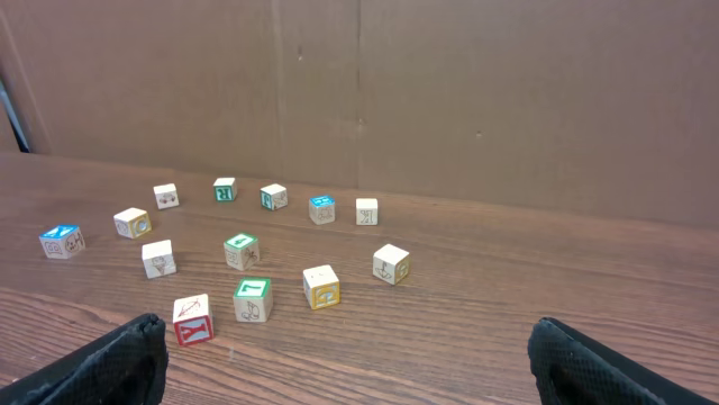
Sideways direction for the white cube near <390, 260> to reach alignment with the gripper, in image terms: left.
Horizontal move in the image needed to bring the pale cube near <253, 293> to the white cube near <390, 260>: right.
